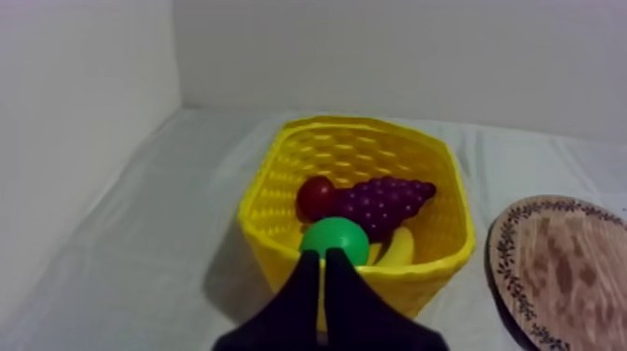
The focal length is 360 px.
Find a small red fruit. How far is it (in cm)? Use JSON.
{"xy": [315, 197], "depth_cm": 39.7}
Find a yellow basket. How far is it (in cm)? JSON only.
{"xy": [280, 159], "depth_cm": 37.1}
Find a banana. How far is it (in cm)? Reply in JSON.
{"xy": [400, 251], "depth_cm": 34.8}
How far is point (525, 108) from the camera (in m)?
0.605
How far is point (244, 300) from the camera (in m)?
0.322
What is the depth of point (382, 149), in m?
0.417
